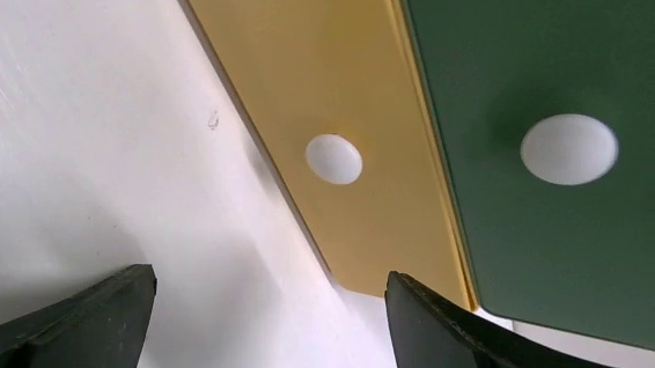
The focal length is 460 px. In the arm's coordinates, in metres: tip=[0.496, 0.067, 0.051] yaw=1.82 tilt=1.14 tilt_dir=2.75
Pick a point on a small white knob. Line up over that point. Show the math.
Small white knob: pixel (568, 149)
Going straight down, the gripper lands at: (191, 269)
Error right in the image ≈ 0.024 m
Error up in the image ≈ 0.040 m
Image right, in the arm's axes = (cos(yaw), sin(yaw)) = (cos(1.82), sin(1.82)) = (-0.247, 0.969)
Image up, in the arm's axes = (-sin(yaw), cos(yaw)) = (-0.969, -0.247)
Move = error right · image right + error up · image up = 0.024 · (-0.247, 0.969) + 0.040 · (-0.969, -0.247) = (-0.045, 0.013) m
Target = tip + move = (0.496, 0.067) + (-0.045, 0.013) = (0.451, 0.080) m
Distance to move = √((-0.045)² + 0.013²) = 0.047 m
Lined up before the move (within 0.02 m)? 0.047 ≥ 0.02, so no
